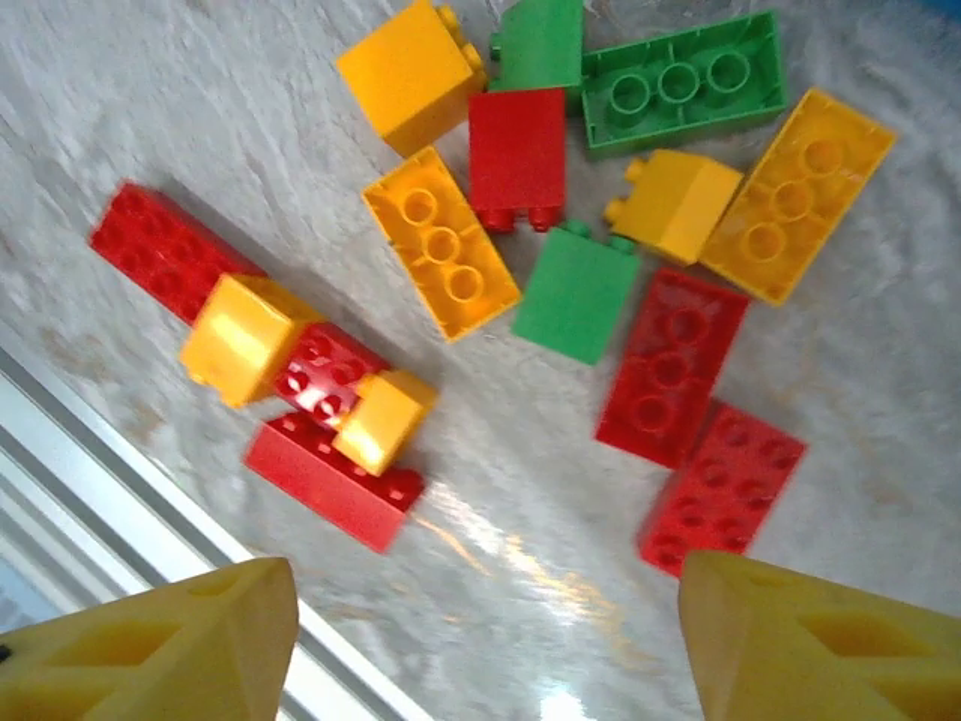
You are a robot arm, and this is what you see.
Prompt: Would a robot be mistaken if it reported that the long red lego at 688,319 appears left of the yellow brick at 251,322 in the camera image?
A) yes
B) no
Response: A) yes

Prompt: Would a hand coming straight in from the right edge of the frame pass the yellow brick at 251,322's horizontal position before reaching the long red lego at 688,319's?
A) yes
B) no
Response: B) no

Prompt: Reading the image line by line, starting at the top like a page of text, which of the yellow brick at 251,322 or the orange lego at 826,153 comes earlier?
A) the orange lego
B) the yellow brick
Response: A) the orange lego

